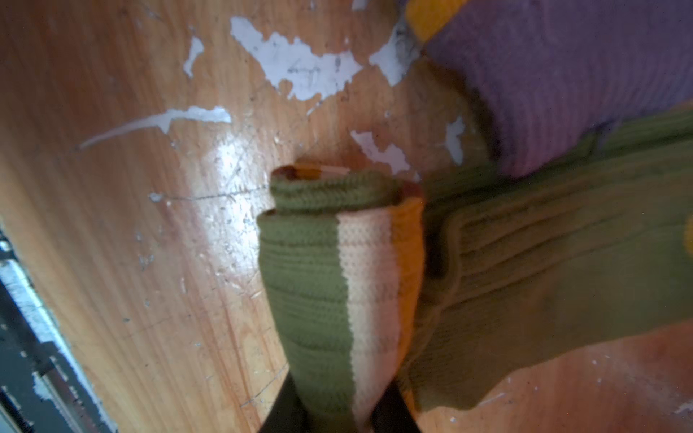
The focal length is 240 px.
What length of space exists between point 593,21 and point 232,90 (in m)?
0.097

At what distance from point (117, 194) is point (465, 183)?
0.396 feet

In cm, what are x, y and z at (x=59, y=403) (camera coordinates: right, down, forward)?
(-13.2, 8.6, 11.5)

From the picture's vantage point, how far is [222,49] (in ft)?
0.236

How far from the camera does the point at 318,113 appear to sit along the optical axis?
7.8 centimetres

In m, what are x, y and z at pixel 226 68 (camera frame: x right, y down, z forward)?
(-0.034, -0.040, 0.073)

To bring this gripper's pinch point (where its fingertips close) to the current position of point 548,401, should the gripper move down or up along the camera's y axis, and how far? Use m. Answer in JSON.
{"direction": "down", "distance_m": 0.038}

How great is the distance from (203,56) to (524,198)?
0.374 feet

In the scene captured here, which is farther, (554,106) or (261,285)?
(261,285)

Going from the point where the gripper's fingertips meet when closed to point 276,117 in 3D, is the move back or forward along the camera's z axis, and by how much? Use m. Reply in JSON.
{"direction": "back", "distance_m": 0.017}

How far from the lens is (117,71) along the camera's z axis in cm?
7.3

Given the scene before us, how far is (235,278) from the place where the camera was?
0.094 meters

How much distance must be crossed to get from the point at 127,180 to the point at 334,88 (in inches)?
2.95

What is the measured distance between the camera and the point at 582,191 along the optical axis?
0.088m

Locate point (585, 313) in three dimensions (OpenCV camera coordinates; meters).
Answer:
(0.107, 0.042, 0.105)

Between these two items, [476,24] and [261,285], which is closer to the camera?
[476,24]

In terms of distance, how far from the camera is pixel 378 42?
73 mm

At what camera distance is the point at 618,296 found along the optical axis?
10.3 cm

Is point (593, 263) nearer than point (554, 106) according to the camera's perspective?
No

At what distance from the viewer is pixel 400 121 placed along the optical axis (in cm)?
7.9

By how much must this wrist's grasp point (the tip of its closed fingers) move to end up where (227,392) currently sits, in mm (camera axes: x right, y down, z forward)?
(-50, 28, 17)

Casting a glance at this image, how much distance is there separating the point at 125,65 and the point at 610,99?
0.135 metres

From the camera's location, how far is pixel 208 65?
73mm

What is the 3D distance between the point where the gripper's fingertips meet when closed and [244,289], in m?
0.041

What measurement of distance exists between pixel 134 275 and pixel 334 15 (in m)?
0.110

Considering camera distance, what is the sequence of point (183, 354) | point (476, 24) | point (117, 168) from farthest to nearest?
1. point (183, 354)
2. point (117, 168)
3. point (476, 24)

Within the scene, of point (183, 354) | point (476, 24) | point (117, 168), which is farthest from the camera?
point (183, 354)
